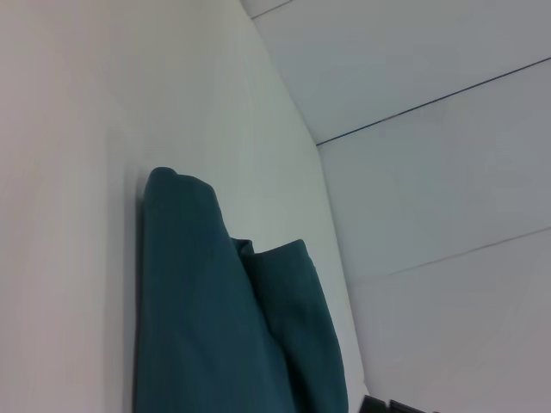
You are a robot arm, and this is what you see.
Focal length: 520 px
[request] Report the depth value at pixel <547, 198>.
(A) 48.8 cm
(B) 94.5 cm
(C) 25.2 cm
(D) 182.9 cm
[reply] B
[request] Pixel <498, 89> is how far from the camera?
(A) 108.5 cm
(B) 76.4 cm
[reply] A
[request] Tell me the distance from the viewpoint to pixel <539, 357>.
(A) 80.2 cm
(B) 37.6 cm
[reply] A
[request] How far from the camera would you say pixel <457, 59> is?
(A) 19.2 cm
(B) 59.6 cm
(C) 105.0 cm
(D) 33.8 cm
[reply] C
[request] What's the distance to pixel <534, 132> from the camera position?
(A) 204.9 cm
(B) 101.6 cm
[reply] B
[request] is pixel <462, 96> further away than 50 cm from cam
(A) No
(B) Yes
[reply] B
